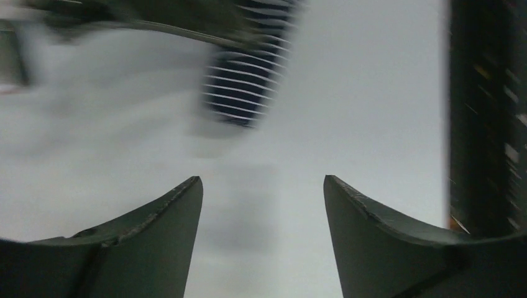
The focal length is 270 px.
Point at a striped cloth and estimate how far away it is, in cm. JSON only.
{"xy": [246, 71], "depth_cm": 20.9}
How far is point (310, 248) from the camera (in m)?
0.208
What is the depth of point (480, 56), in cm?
17.6
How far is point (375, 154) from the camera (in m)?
0.193
